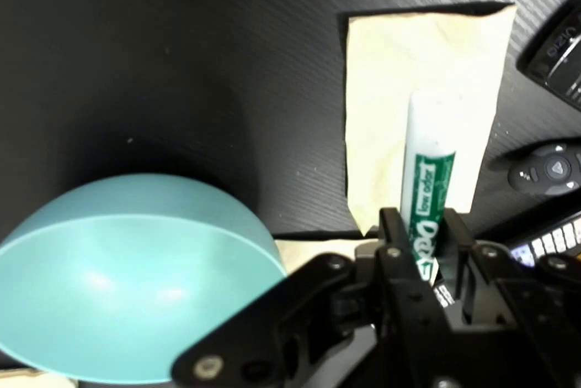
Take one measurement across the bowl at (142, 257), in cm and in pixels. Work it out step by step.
Actual size ≈ 15.7 cm
Edges: (26, 363), (219, 190)
Size in the image = sqrt((219 - 26)^2 + (363 - 190)^2) = 259 px
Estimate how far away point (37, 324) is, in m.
0.247
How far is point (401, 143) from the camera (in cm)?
28.1
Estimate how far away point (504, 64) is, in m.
0.258
